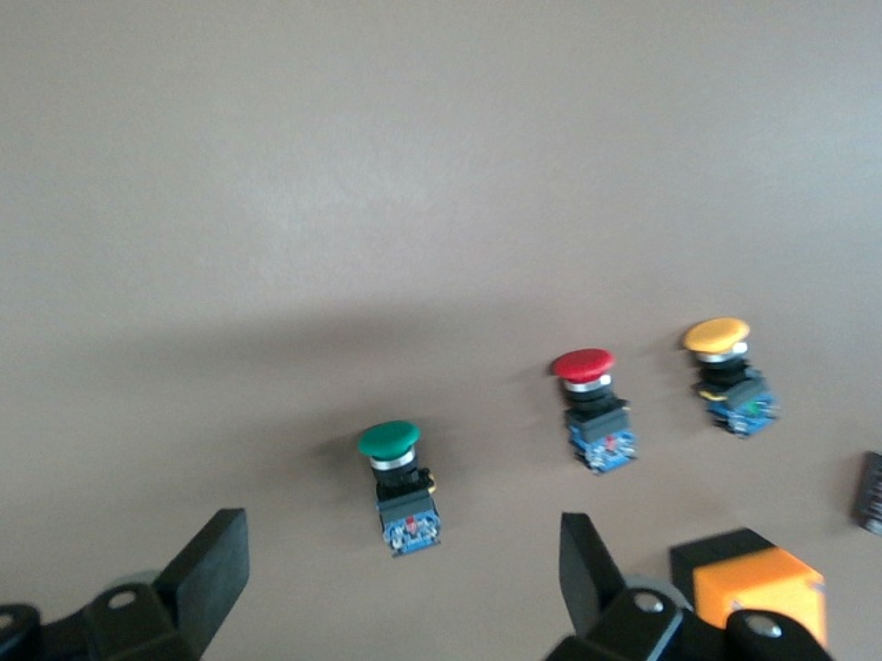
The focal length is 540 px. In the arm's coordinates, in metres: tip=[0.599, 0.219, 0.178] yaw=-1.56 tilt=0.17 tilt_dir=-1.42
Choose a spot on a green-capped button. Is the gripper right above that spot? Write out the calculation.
Green-capped button: at (387, 441)
Where the gripper would land: (377, 398)
Offset right in the image: about 0.005 m
Offset up in the image: about -0.022 m
Image right, in the arm's axes = (cos(yaw), sin(yaw)) = (cos(-1.56), sin(-1.56)) = (0.011, -1.000)
Image up, in the arm's axes = (-sin(yaw), cos(yaw)) = (1.000, 0.011)
Move = offset right * image right + offset up * image up = 0.005 * (0.011, -1.000) + (-0.022) * (1.000, 0.011) = (-0.022, -0.005) m
Goal = tip + move = (0.599, 0.219) + (-0.022, -0.005) = (0.577, 0.214) m
Distance to move = sqrt((-0.022)^2 + (-0.005)^2) = 0.023 m
Lined up (within 0.02 m)? 0.023 >= 0.02, so no
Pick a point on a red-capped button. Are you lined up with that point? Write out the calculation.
Red-capped button: at (583, 365)
Where the gripper would land: (377, 398)
Offset right in the image: about 0.132 m
Offset up in the image: about 0.021 m
Image right, in the arm's axes = (cos(yaw), sin(yaw)) = (cos(-1.56), sin(-1.56)) = (0.011, -1.000)
Image up, in the arm's axes = (-sin(yaw), cos(yaw)) = (1.000, 0.011)
Move = offset right * image right + offset up * image up = 0.132 * (0.011, -1.000) + 0.021 * (1.000, 0.011) = (0.022, -0.132) m
Goal = tip + move = (0.599, 0.219) + (0.022, -0.132) = (0.621, 0.087) m
Distance to move = sqrt(0.022^2 + (-0.132)^2) = 0.134 m
Lined up (within 0.02 m)? 0.134 >= 0.02, so no
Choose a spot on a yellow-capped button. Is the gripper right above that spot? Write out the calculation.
Yellow-capped button: at (714, 336)
Where the gripper would land: (377, 398)
Offset right in the image: about 0.228 m
Offset up in the image: about 0.037 m
Image right, in the arm's axes = (cos(yaw), sin(yaw)) = (cos(-1.56), sin(-1.56)) = (0.011, -1.000)
Image up, in the arm's axes = (-sin(yaw), cos(yaw)) = (1.000, 0.011)
Move = offset right * image right + offset up * image up = 0.228 * (0.011, -1.000) + 0.037 * (1.000, 0.011) = (0.040, -0.228) m
Goal = tip + move = (0.599, 0.219) + (0.040, -0.228) = (0.639, -0.009) m
Distance to move = sqrt(0.040^2 + (-0.228)^2) = 0.231 m
Lined up (within 0.02 m)? 0.231 >= 0.02, so no
